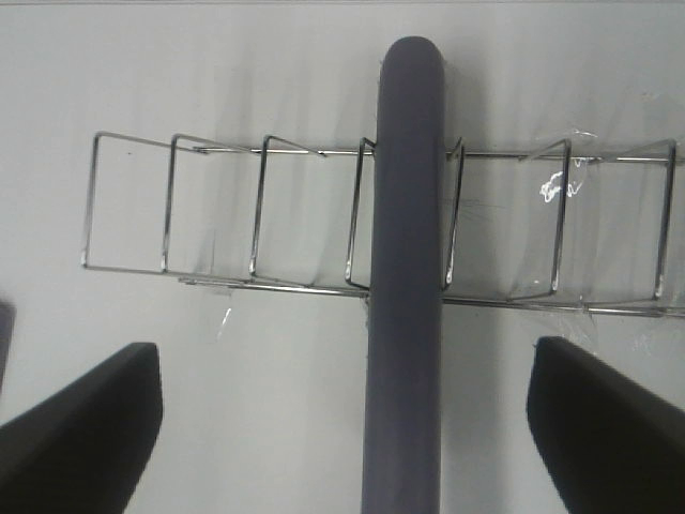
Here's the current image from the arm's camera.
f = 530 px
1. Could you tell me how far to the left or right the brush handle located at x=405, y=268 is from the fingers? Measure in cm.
2.8 centimeters to the right
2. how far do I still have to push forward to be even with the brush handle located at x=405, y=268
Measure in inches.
4.1 inches
